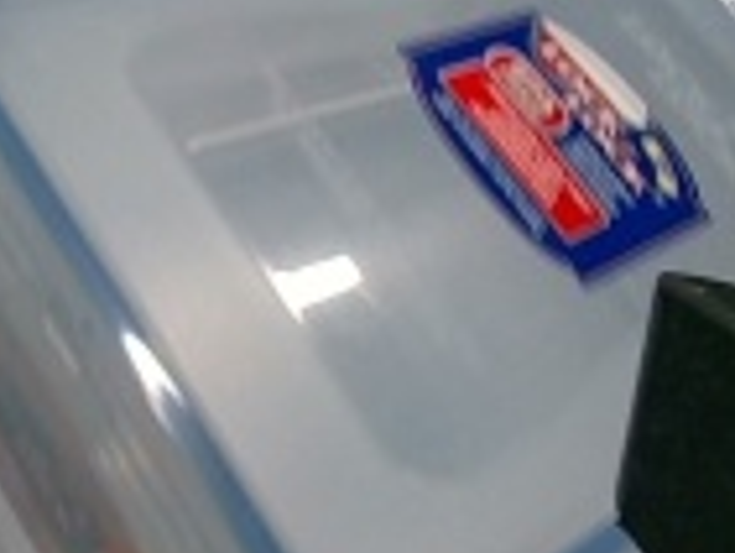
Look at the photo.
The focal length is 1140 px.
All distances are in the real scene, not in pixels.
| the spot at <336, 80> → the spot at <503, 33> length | 1.7 inches |
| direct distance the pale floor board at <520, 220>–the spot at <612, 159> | no pale floor board in view |
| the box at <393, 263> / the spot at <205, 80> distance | 1.6 inches |
